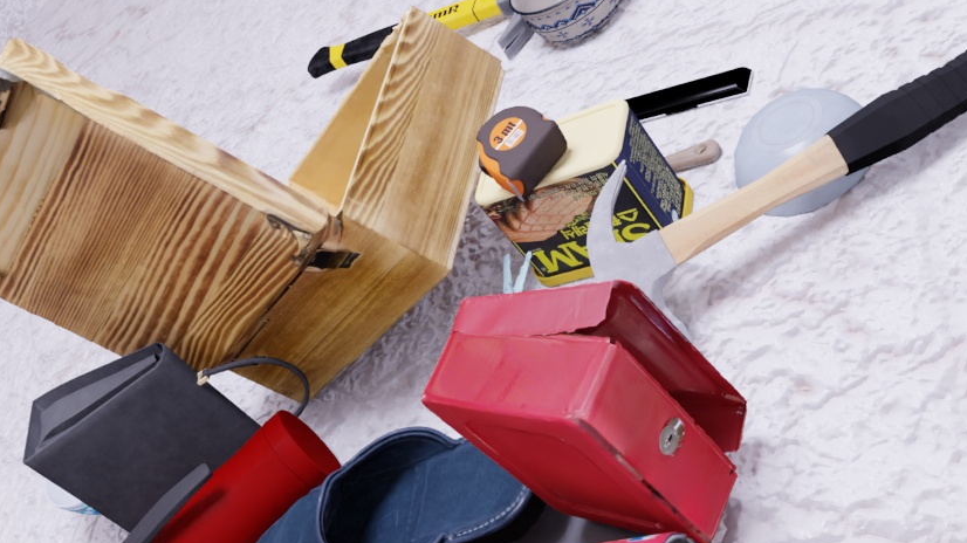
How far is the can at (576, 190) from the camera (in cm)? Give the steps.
Endpoints: (509, 242), (655, 145)
Physical size: about 13.4 cm
Size in pixels = sqrt((655 - 509)^2 + (242 - 145)^2) = 175 px
Focal length: about 1070 px
Depth = focal length * physical size / size in pixels = 1070 * 13.4 / 175 = 81.9 cm
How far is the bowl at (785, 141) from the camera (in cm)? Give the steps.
Endpoints: (734, 171), (865, 171)
Physical size: about 9.4 cm
Size in pixels = 865 - 734 = 131 px
Depth = focal length * physical size / size in pixels = 1070 * 9.4 / 131 = 76.8 cm
